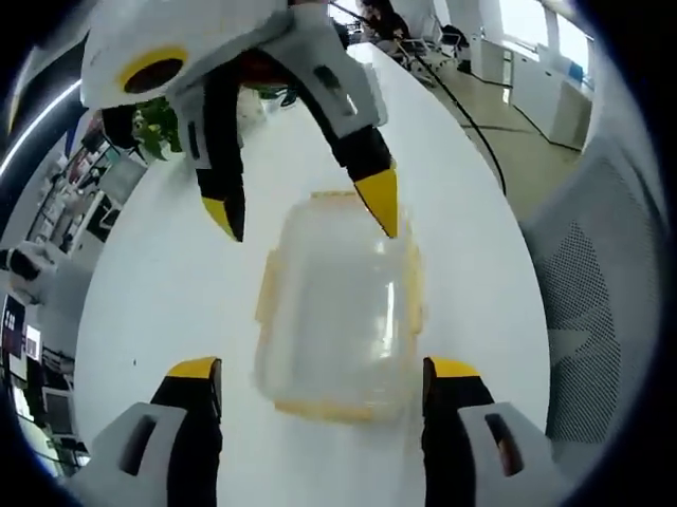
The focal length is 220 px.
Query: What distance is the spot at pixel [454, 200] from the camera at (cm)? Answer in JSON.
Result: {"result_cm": 25.1}
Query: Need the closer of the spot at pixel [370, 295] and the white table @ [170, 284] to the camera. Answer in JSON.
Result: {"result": "spot at pixel [370, 295]"}
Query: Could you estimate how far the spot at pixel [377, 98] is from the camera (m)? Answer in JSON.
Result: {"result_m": 0.075}
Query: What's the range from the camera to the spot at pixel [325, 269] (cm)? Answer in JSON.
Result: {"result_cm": 25.2}
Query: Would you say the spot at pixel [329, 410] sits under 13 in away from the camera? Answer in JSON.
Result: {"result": true}
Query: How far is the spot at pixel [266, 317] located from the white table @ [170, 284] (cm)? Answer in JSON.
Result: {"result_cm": 22.4}
